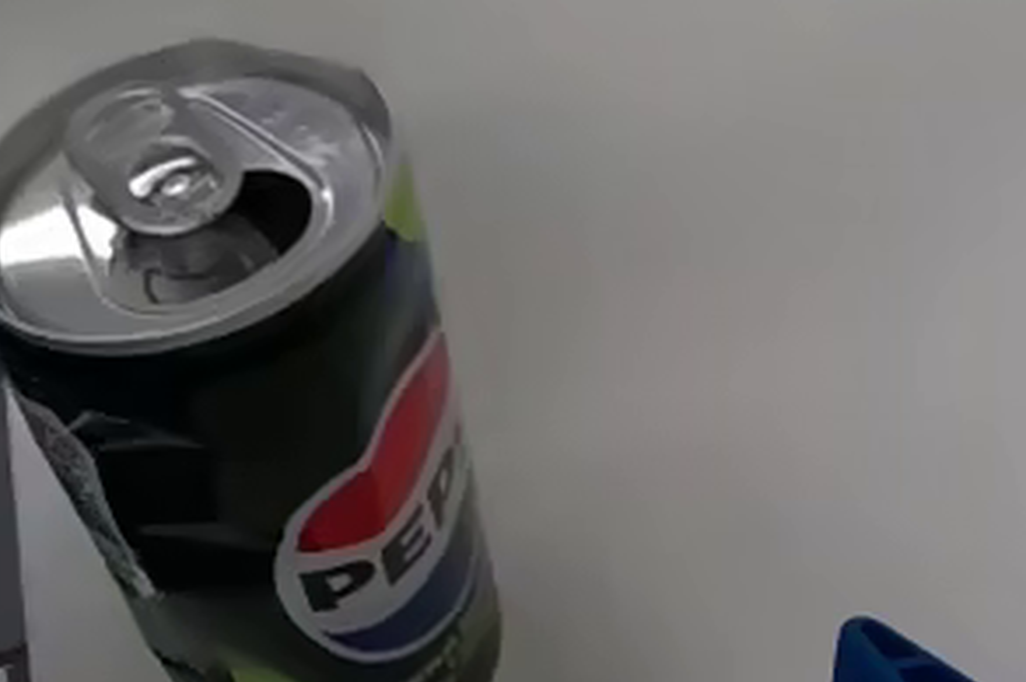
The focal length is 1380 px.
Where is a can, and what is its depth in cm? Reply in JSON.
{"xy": [232, 334], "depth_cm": 14.0}
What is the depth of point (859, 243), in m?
0.266
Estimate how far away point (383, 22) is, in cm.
35.1
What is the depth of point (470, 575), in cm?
19.7
